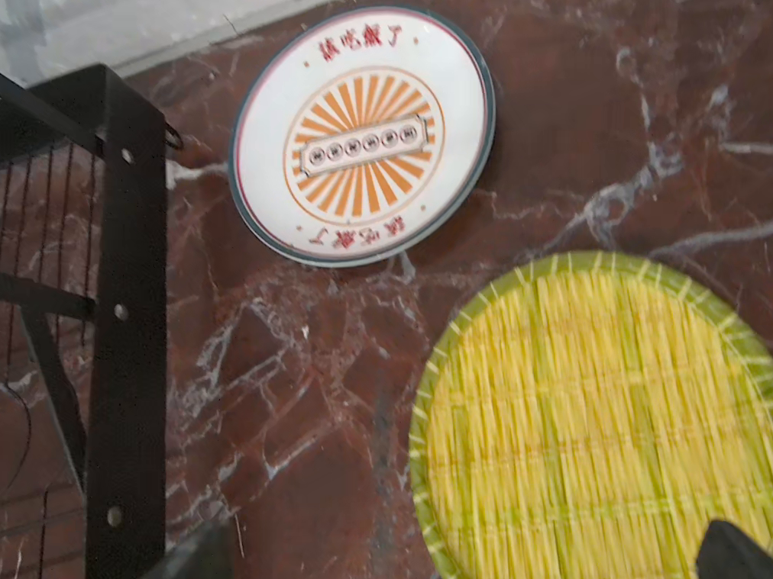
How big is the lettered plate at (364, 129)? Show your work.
Actual size ≈ 18.1 cm
Edge pixels: (260, 238), (464, 35)
Size in the image = √((464 - 260)² + (238 - 35)²) = 288 px
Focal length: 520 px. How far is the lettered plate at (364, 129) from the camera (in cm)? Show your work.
Depth = focal length × actual size / size in the image = 520 × 18.1 / 288 = 32.7 cm
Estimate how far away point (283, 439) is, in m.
0.297
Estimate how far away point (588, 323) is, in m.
0.272
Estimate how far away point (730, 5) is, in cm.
32.8
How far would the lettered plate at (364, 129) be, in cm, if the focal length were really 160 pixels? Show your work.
Depth = focal length × actual size / size in the image = 160 × 18.1 / 288 = 10.1 cm
